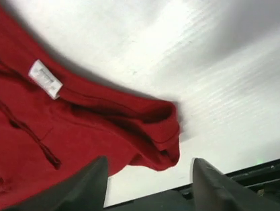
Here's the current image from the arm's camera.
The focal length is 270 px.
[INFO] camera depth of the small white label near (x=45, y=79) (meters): 0.19
